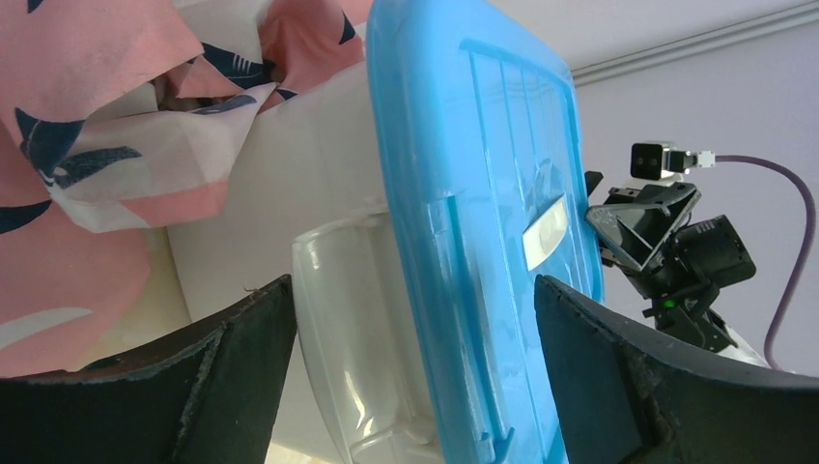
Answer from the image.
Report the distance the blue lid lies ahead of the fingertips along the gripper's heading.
57 millimetres
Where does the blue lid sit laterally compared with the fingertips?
right by 21 millimetres
